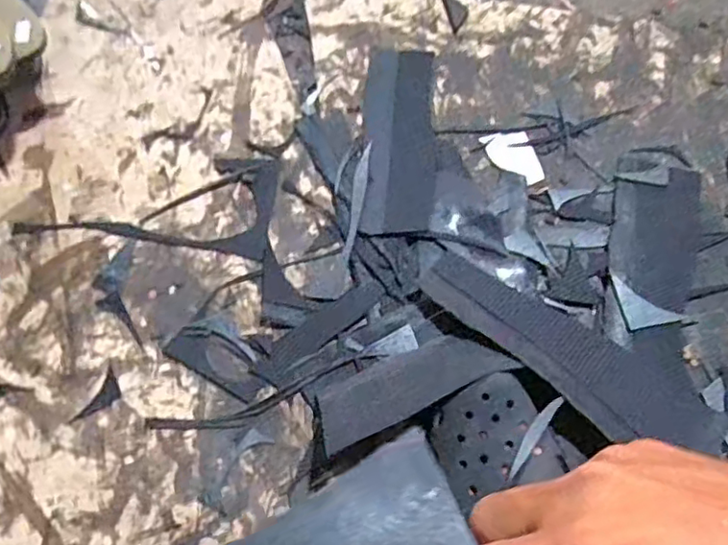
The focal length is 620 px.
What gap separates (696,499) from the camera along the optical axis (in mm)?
188

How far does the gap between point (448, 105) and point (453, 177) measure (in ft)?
0.338

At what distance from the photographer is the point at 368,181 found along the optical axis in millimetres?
666

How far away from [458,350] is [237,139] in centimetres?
34.4

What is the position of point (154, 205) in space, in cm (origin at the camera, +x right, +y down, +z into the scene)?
(-23.0, -7.3, 67.8)

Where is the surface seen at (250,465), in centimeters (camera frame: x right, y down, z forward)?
(-10.5, 17.8, 57.0)

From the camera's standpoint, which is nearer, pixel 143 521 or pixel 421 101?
pixel 143 521

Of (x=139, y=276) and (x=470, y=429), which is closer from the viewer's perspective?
(x=470, y=429)

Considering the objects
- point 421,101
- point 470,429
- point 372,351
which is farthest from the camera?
point 421,101

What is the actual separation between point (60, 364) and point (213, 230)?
20.1 cm

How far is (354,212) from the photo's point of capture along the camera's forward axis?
2.135 feet

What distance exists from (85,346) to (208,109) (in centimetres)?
29.7

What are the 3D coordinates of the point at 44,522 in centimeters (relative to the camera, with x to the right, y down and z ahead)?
(-28.8, 22.5, 55.8)

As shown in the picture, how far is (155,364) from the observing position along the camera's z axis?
609 millimetres

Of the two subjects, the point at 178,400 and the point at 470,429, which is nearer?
the point at 470,429

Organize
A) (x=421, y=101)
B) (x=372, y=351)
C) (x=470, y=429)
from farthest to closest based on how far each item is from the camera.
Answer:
1. (x=421, y=101)
2. (x=372, y=351)
3. (x=470, y=429)

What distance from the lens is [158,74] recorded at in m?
0.739

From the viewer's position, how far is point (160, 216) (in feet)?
2.208

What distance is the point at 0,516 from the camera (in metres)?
0.562

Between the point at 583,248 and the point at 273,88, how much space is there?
15.41 inches

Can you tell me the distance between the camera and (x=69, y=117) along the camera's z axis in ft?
2.364

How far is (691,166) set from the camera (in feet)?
2.146

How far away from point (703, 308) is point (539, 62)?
33.1 centimetres
